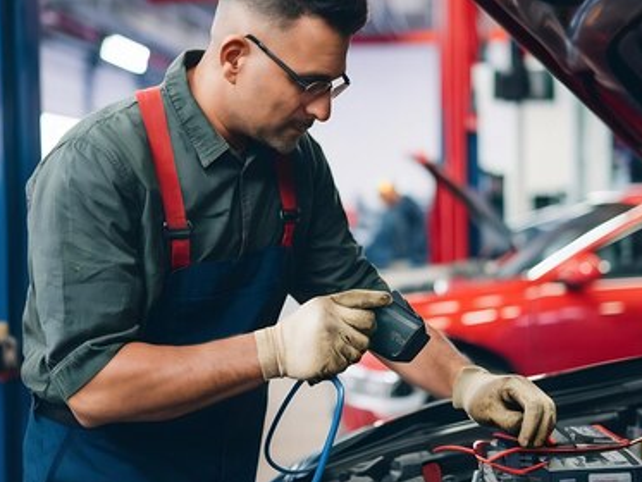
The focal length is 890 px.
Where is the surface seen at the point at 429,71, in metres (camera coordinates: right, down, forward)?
(2.15, -3.36, 17.48)

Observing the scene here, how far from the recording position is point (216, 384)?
4.53 feet

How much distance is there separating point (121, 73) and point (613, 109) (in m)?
15.6

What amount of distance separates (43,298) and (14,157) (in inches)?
45.0

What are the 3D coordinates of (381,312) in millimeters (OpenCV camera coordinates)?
(102, 121, 1501)

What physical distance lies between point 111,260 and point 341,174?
53.5 feet

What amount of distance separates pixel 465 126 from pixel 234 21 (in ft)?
22.4

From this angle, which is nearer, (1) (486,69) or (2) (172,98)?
(2) (172,98)

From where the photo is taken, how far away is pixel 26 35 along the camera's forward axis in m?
2.39

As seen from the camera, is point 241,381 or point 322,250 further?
point 322,250

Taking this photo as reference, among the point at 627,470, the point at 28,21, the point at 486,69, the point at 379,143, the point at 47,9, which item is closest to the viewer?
the point at 627,470

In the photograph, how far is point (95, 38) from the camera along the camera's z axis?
1385 cm

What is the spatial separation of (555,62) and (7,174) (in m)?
1.47

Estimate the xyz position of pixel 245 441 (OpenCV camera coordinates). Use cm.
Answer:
(-14, 38, 169)

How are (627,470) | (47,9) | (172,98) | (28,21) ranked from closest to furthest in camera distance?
(627,470) < (172,98) < (28,21) < (47,9)

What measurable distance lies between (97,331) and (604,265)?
317cm

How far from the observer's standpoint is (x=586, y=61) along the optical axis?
1.67 metres

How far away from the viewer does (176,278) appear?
1.53m

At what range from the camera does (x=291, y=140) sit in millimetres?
1623

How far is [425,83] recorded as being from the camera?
1736cm

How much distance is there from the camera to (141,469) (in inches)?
61.3

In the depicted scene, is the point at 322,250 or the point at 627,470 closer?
the point at 627,470

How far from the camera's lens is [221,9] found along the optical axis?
163 cm
